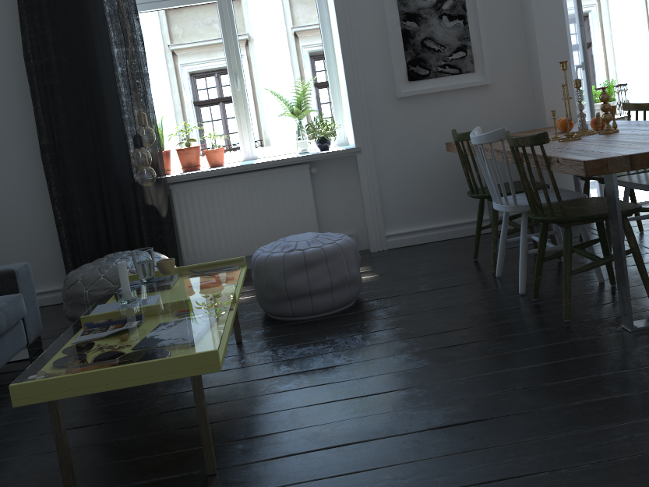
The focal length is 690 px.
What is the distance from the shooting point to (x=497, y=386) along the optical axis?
2464 millimetres

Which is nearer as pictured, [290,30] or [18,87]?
[18,87]

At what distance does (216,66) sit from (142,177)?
276cm

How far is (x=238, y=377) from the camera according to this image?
297cm

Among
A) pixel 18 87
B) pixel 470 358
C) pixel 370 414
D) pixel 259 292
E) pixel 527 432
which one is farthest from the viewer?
pixel 18 87

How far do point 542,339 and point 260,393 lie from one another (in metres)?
1.15

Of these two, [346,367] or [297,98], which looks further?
[297,98]

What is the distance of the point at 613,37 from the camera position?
13.0m

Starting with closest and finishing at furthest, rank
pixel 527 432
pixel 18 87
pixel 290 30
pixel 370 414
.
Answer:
pixel 527 432 → pixel 370 414 → pixel 18 87 → pixel 290 30

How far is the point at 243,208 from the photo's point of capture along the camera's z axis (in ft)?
16.2

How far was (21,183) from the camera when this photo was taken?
4787 millimetres

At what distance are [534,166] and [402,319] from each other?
0.96m

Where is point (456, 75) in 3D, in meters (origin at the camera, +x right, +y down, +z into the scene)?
(0.95, -1.20, 4.82)

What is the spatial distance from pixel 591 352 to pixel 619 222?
1.69 ft

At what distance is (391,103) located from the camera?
15.8 feet

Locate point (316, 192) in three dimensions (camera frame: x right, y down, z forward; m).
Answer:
(-0.06, -0.38, 5.03)

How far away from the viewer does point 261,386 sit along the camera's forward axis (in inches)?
112

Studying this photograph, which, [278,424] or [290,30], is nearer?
[278,424]

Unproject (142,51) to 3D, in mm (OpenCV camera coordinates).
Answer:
(-1239, -1298, 4566)

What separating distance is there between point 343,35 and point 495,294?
7.23 ft

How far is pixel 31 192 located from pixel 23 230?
0.27 metres

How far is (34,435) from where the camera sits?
2713 mm

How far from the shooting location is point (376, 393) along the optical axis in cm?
258
